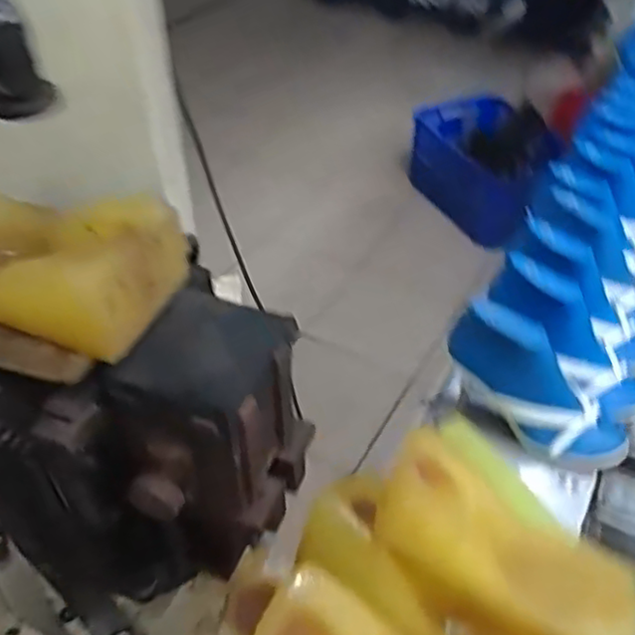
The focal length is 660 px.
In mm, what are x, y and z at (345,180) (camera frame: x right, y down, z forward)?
(126, -555, 2721)

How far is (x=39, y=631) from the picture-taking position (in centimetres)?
79.3

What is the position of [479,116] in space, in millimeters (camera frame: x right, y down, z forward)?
(635, -772, 2547)

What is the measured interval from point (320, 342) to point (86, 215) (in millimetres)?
1529

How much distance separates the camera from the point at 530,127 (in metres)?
2.41

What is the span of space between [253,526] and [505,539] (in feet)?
0.86

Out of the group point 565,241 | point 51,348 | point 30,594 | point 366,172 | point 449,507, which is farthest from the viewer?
point 366,172

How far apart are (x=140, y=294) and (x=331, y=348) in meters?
1.55

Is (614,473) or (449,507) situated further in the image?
(614,473)

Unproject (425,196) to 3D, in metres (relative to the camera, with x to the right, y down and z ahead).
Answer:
(0.439, -0.477, 2.620)

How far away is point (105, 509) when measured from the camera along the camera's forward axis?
634 millimetres

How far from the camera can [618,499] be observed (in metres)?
0.84

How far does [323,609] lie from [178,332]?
0.30 metres

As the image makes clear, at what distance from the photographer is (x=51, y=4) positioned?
25.74 inches

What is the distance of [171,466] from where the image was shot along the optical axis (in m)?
0.61

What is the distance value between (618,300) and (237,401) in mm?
718

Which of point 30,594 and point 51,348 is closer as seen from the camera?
point 51,348

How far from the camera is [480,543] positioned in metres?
0.64

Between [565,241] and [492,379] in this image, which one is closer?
[492,379]

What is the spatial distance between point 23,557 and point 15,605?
0.07 meters

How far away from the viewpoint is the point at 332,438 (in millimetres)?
1845

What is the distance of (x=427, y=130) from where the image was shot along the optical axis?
2.62 m

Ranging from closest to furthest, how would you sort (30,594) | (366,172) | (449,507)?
(449,507) → (30,594) → (366,172)
